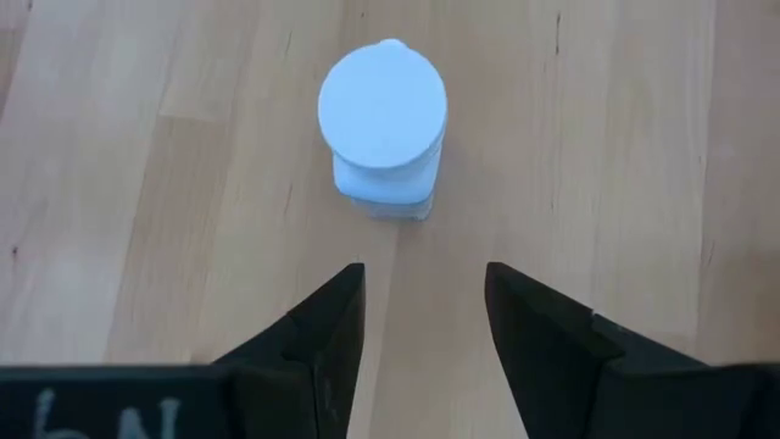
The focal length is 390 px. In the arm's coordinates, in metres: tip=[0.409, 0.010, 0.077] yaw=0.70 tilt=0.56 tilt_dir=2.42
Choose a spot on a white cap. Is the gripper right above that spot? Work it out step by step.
White cap: at (383, 96)
Where the gripper would land: (427, 288)
Error right in the image ≈ -0.012 m
Error up in the image ≈ 0.054 m
Image right, in the arm's axes = (cos(yaw), sin(yaw)) = (cos(0.70), sin(0.70)) = (0.765, 0.644)
Image up, in the arm's axes = (-sin(yaw), cos(yaw)) = (-0.644, 0.765)
Move = error right · image right + error up · image up = -0.012 · (0.765, 0.644) + 0.054 · (-0.644, 0.765) = (-0.044, 0.034) m
Target = tip + move = (0.409, 0.010) + (-0.044, 0.034) = (0.365, 0.044) m
Length of the move = √((-0.044)² + 0.034²) = 0.056 m
Lined up (within 0.02 m)? 0.056 ≥ 0.02, so no
